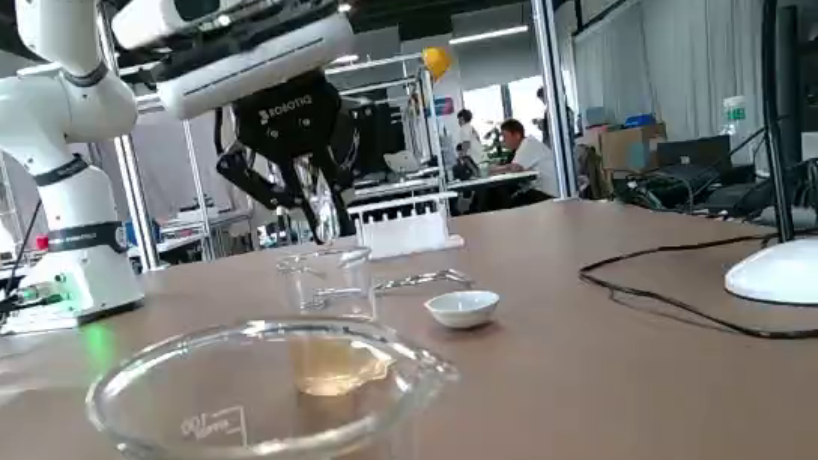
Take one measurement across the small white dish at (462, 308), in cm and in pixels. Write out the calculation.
Physical span ≈ 6.1 cm
Edge pixels: (427, 309), (495, 309)
Span in pixels = 495 − 427 = 68 px
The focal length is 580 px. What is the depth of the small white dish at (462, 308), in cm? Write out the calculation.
Distance = focal length × physical span ÷ span in pixels = 580 × 6.1 ÷ 68 = 52.0 cm
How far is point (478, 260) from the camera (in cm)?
87.5
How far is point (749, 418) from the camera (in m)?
0.30
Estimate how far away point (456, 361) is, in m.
0.46
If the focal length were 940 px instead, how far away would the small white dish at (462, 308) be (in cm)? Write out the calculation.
Distance = focal length × physical span ÷ span in pixels = 940 × 6.1 ÷ 68 = 84.3 cm
